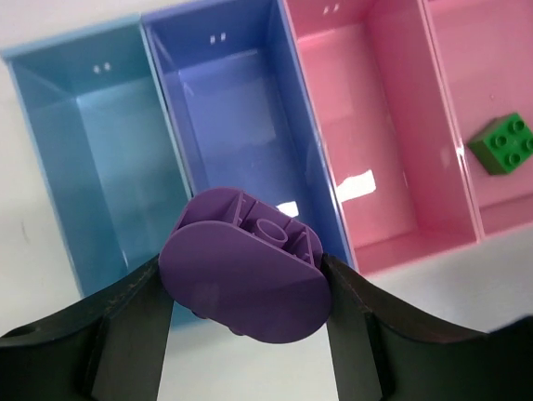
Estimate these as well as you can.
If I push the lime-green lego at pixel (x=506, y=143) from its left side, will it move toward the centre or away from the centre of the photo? away from the centre
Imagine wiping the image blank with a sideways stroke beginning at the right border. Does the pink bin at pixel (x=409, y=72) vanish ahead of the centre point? yes
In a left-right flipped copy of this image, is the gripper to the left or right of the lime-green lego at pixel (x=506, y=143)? right
